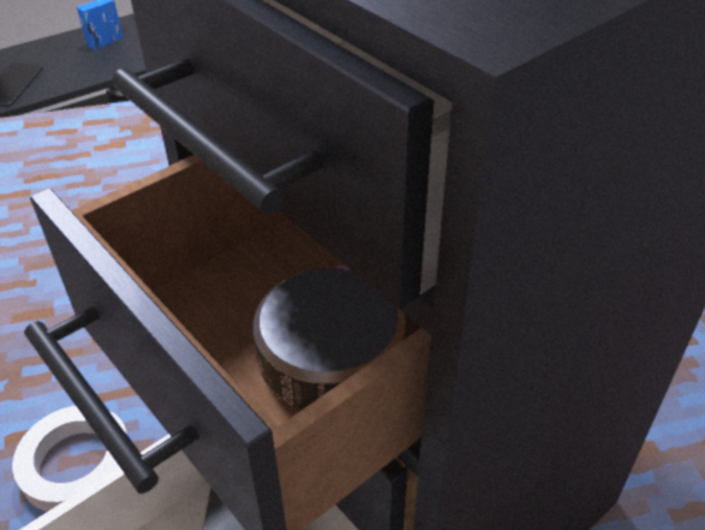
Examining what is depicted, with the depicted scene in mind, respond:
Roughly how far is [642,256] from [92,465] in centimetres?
63.8

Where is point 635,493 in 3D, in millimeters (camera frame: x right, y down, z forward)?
(294, 238, 790)

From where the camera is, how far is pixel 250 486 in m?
0.323

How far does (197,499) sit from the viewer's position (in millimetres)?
643

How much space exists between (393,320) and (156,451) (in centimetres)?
14.5

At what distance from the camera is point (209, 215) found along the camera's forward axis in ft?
1.603

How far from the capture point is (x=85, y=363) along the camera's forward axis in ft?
3.029

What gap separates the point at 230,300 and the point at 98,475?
40.4 cm

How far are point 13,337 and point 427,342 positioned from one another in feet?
2.471

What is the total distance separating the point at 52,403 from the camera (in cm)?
88.3

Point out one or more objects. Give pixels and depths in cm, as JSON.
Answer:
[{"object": "can", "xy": [321, 332], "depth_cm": 41.7}]

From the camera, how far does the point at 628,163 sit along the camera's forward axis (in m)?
0.330

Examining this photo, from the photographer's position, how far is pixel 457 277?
0.295 m

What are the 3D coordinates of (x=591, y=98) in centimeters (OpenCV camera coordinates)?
(8.7, -6.1, 27.6)

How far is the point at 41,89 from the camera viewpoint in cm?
156.4
